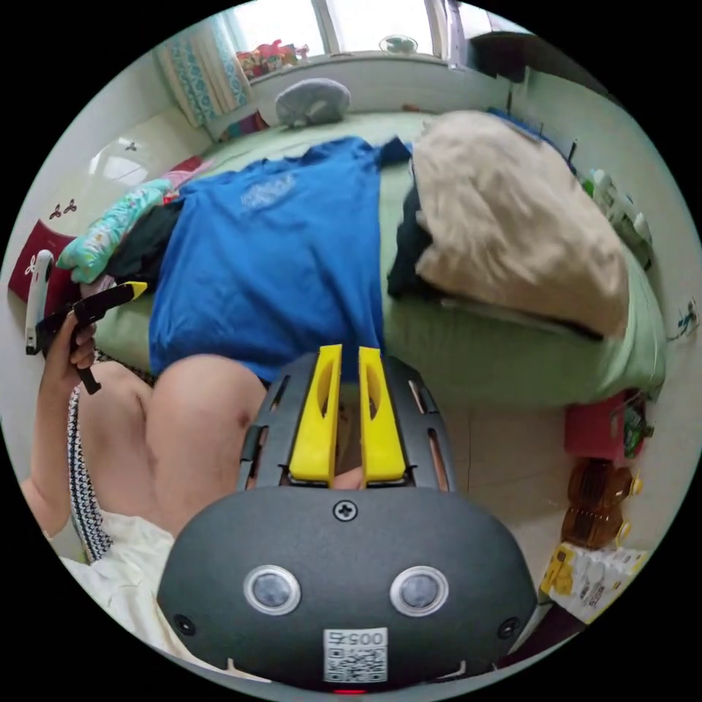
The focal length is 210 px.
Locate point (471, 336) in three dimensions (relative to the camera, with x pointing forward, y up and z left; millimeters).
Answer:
(185, 20, -124)

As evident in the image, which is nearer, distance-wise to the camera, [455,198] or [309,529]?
[309,529]

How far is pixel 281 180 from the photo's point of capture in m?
0.334

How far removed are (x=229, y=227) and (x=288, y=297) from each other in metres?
0.232

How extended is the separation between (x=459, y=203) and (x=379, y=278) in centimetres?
10.8

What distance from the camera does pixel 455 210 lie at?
5.10 inches

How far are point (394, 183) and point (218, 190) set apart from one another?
1.367ft

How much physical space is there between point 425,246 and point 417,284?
37 mm

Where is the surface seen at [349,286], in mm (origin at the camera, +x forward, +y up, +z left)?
(208, 73, -1)

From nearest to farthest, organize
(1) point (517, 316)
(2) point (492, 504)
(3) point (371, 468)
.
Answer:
(3) point (371, 468), (1) point (517, 316), (2) point (492, 504)

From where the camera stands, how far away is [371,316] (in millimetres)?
203

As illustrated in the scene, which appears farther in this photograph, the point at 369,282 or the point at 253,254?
the point at 253,254

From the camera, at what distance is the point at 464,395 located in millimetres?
204

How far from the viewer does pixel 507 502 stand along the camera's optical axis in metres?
0.459

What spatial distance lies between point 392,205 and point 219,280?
27.4 cm

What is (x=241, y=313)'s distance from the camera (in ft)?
0.763

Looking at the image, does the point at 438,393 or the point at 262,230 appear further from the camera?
the point at 262,230

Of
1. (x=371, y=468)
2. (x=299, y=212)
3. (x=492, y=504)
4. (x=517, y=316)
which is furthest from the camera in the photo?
(x=492, y=504)

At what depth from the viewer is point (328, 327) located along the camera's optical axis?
0.209m

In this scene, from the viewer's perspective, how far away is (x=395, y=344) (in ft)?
0.659

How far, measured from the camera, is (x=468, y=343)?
0.613 feet

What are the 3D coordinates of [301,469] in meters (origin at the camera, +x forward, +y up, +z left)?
(0.060, -0.037, 0.015)

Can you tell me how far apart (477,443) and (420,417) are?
68.5 cm
